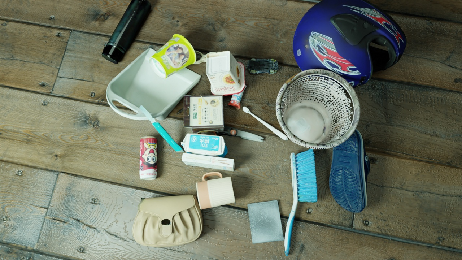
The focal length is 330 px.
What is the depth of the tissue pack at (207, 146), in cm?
103.2
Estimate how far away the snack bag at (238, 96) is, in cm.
109.9
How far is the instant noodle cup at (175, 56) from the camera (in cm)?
107.4
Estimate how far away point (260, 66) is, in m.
1.10
